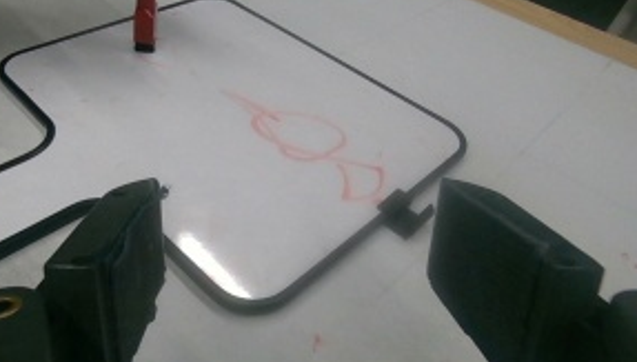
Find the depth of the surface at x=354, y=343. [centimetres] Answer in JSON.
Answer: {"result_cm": 16.6}
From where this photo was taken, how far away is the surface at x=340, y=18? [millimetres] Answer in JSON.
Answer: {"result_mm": 344}
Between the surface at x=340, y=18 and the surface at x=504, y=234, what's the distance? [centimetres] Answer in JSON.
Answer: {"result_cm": 28.7}
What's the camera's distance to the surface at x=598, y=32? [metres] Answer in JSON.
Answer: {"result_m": 0.444}
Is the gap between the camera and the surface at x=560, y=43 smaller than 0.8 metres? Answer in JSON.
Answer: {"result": true}
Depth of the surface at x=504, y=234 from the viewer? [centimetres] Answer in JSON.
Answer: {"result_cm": 8.4}
